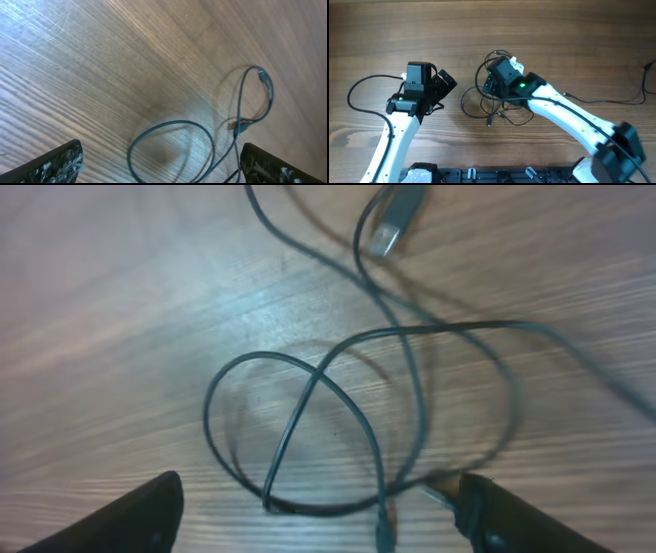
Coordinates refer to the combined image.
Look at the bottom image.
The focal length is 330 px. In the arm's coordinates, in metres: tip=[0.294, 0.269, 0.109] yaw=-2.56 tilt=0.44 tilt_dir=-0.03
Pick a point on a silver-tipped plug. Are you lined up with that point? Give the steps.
Silver-tipped plug: at (394, 222)
Where the gripper would land: (395, 393)
Offset right in the picture ≈ -0.004 m
Offset up in the picture ≈ 0.098 m
Picture right, in the arm's axes = (cos(yaw), sin(yaw)) = (cos(-2.56), sin(-2.56)) = (-0.836, -0.549)
Picture up, in the arm's axes = (-sin(yaw), cos(yaw)) = (0.549, -0.836)
Move = offset right * picture right + offset up * picture up = -0.004 * (-0.836, -0.549) + 0.098 * (0.549, -0.836) = (0.057, -0.080) m
New position = tip + move = (0.294, 0.269) + (0.057, -0.080) = (0.351, 0.189) m
Distance to move = sqrt(0.057^2 + (-0.080)^2) = 0.098 m
Lined up (within 0.02 m)? 0.098 >= 0.02, so no
